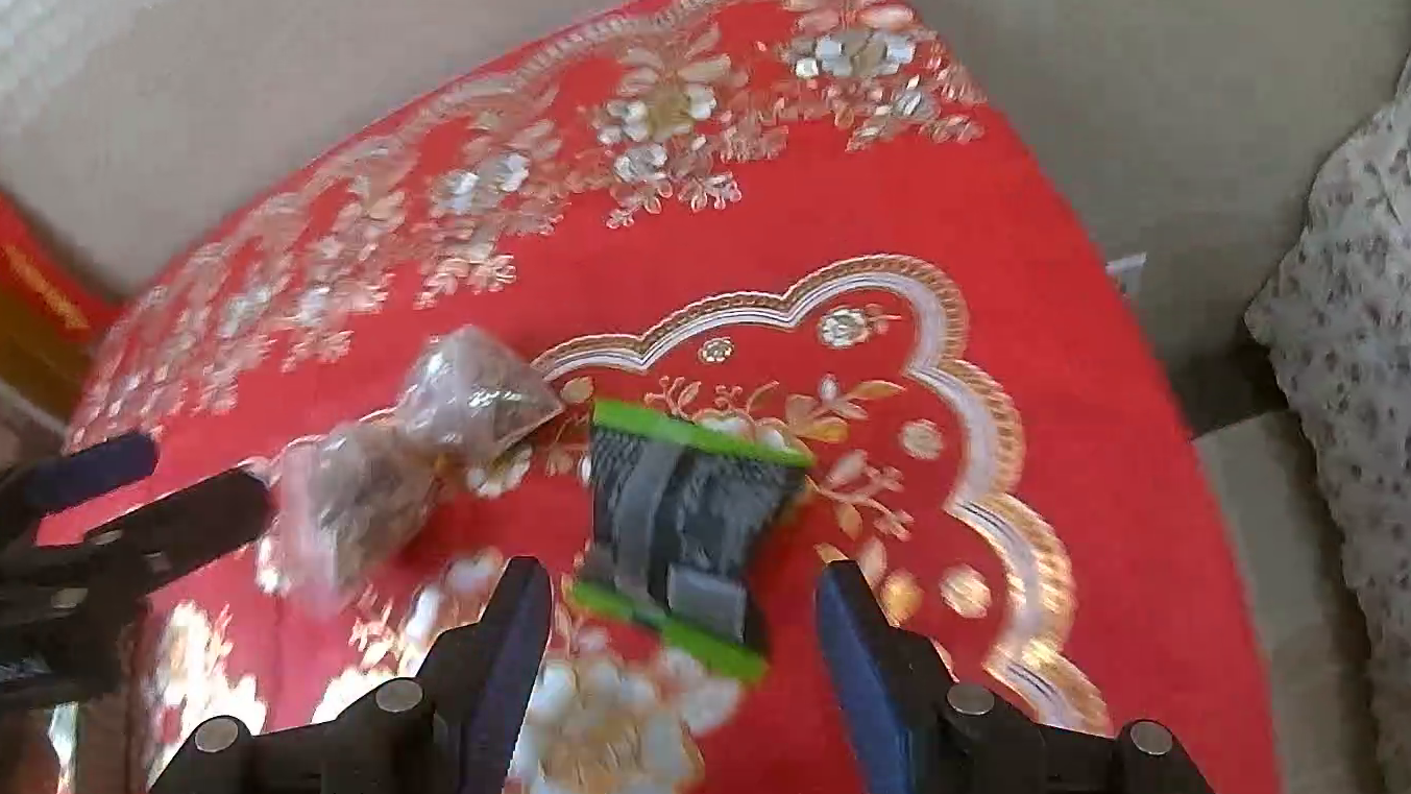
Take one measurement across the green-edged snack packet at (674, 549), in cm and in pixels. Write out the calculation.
Real size ≈ 6.1 cm
Edge pixels: (655, 632), (704, 426)
Size in the image = √((704 - 655)² + (632 - 426)²) = 212 px
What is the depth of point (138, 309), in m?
0.498
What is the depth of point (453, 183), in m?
0.331
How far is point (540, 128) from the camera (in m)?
0.325
